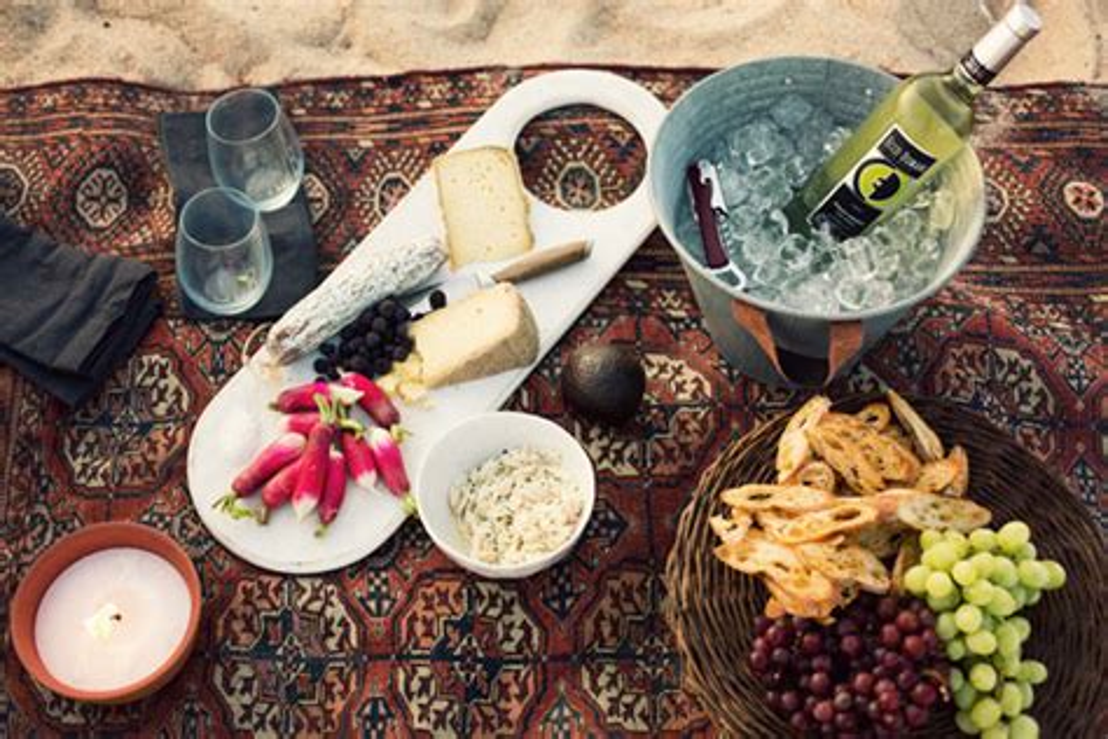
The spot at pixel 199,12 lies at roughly 6.4 ft from the camera.
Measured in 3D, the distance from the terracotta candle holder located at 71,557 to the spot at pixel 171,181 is 1.3 ft.
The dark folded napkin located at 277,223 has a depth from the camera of 5.6 ft.
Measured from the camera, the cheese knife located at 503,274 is 5.4 ft away.
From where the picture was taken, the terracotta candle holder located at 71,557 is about 5.0 ft away.
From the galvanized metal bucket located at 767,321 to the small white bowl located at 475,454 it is 0.9 ft.
